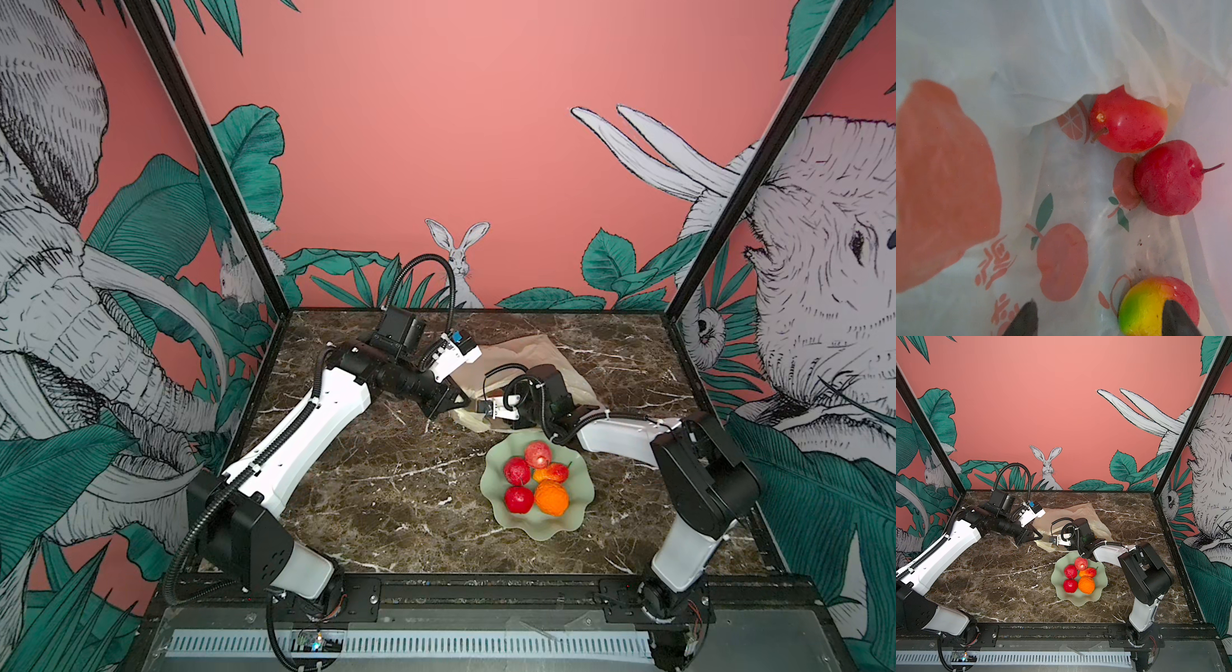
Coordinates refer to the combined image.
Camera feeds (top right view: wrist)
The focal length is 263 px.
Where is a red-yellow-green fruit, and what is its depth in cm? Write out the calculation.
Pixel: (1142, 308)
Edges: (1118, 322), (1194, 293)
Apparent size = √((1194 − 1118)² + (322 − 293)²) = 81 px
Actual size ≈ 7.1 cm
Depth = focal length × actual size / apparent size = 263 × 7.1 / 81 = 23.1 cm
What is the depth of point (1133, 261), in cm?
24.0
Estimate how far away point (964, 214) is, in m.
0.137
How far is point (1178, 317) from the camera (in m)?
0.083
